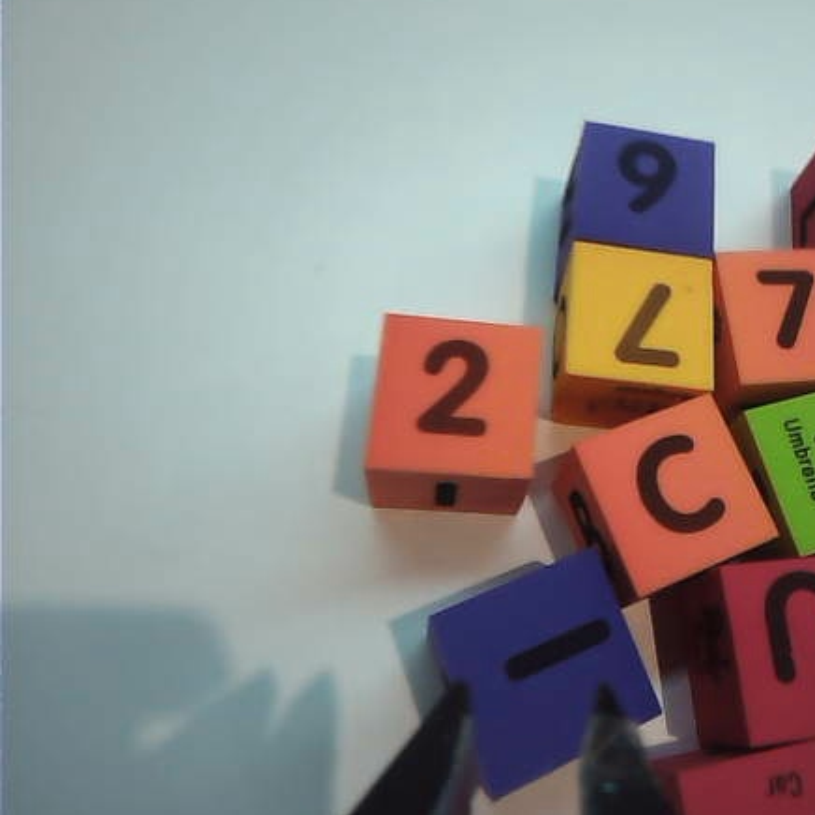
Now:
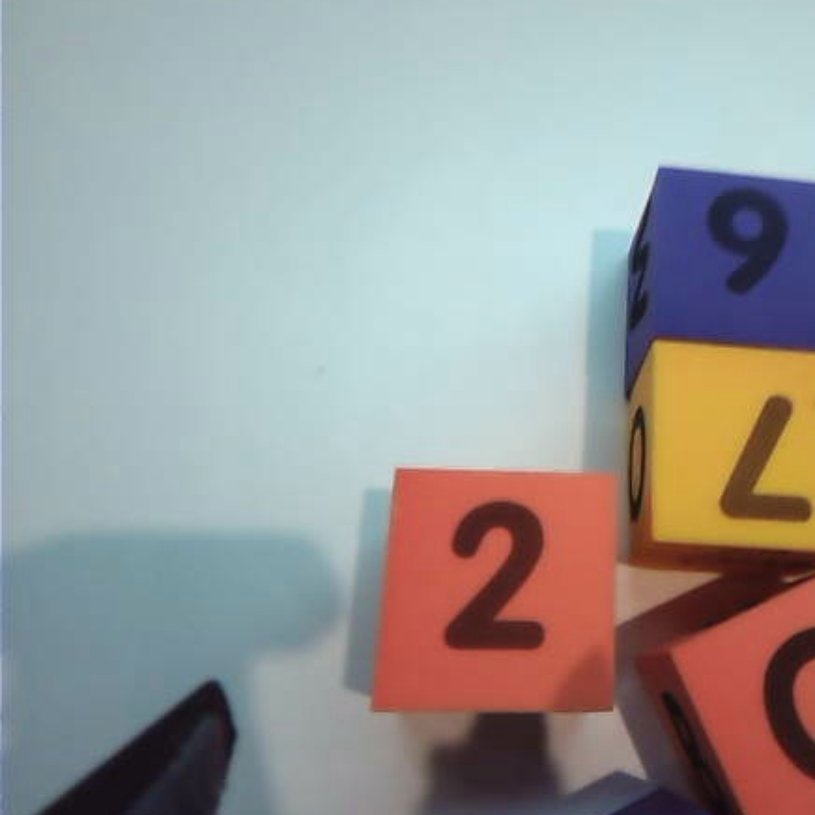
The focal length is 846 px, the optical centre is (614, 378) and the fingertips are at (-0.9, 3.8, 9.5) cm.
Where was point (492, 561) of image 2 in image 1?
[451, 378]
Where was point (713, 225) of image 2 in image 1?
[621, 164]
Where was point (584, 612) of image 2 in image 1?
[515, 416]
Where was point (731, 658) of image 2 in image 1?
[617, 451]
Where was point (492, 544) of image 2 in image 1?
[452, 368]
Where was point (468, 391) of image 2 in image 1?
[434, 288]
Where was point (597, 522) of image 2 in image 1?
[527, 359]
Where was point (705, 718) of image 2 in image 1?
[596, 489]
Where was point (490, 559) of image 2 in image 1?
[450, 377]
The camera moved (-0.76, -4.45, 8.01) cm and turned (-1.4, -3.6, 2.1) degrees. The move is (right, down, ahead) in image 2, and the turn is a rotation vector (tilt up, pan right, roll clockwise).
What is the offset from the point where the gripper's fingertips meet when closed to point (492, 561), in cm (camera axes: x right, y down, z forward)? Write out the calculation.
Same point in image 1: (451, 378)
Lens distortion: small
Without the rotation = (451, 378) rotated by (1.4, 3.6, -2.1) degrees = (505, 362)
Shift in y = 362 − 561 = -199 px
Pixels from centre = 362 − 378 = -16 px
Depth = (focal length × move down − pixels from centre × move ahead) ÷ shift = (846 × (-4.45) − (-16) × 8.01) ÷ (-199) = (-3764.7 − (-128.16)) ÷ (-199) = -3636.54 ÷ (-199) = 18.3 cm
Right of the camera = (x − centre x) × depth ÷ focal length = (492 − 614) × 18.3 ÷ 846 = -2.6 cm
Down from the camera = (y − centre y) × depth ÷ focal length = (561 − 378) × 18.3 ÷ 846 = 4.0 cm
Offset = (right, down, depth) − fingertips = (-2.6, 4.0, 18.3) − (-0.9, 3.8, 9.5) = (-1.7, 0.2, 8.8) cm
Between the fingers? no
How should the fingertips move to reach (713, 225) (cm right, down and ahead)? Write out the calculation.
Same point in image 1: (621, 164)
Lens distortion: small
Without the rotation = (621, 164) rotated by (1.4, 3.6, -2.1) degrees = (666, 140)
Shift in y = 140 − 225 = -85 px
Pixels from centre = 140 − 378 = -238 px
Depth = (focal length × move down − pixels from centre × move ahead) ÷ shift = (846 × (-4.45) − (-238) × 8.01) ÷ (-85) = (-3764.7 − (-1906.38)) ÷ (-85) = -1858.32 ÷ (-85) = 21.9 cm
Right of the camera = (x − centre x) × depth ÷ focal length = (713 − 614) × 21.9 ÷ 846 = 2.6 cm
Down from the camera = (y − centre y) × depth ÷ focal length = (225 − 378) × 21.9 ÷ 846 = -4.0 cm
Offset = (right, down, depth) − fingertips = (2.6, -4.0, 21.9) − (-0.9, 3.8, 9.5) = (3.5, -7.8, 12.4) cm
Between the fingers? no
